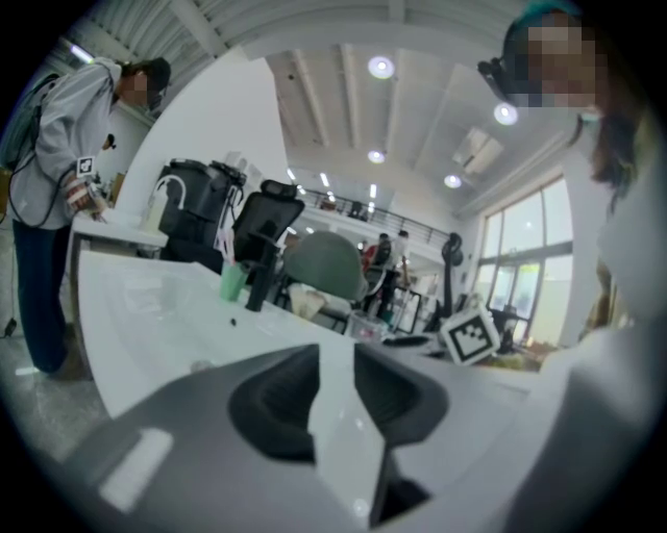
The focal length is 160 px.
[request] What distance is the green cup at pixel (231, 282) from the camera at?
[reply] Depth: 0.35 m.
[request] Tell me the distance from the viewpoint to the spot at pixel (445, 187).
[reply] I'd estimate 5.13 m.
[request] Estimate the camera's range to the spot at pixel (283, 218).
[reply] Close to 1.06 m.
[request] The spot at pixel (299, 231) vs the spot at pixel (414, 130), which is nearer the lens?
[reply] Closer: the spot at pixel (414, 130)
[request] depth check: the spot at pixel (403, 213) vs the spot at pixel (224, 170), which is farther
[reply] The spot at pixel (403, 213) sits farther back.
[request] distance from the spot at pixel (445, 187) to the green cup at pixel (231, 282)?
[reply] roughly 7.40 m
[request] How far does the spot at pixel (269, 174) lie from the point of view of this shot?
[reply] It's roughly 2.86 m from the lens.
